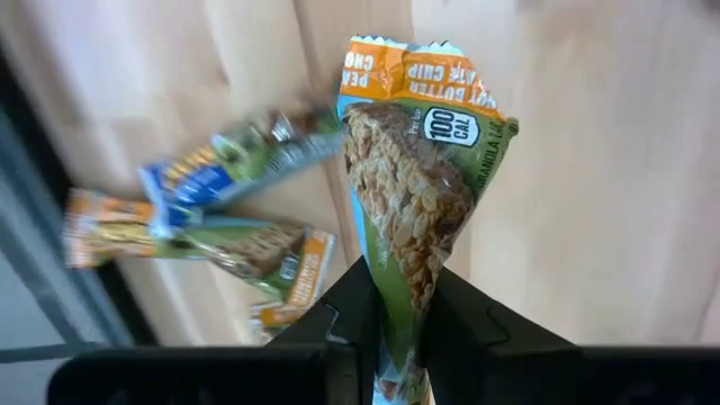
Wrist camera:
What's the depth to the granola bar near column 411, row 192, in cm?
7.7 centimetres

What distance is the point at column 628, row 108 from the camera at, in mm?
169 millimetres

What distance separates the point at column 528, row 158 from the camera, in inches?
7.1 inches

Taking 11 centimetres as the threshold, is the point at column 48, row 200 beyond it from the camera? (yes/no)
yes

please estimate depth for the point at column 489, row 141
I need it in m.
0.078 metres

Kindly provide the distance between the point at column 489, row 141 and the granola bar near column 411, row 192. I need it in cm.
2.0 centimetres

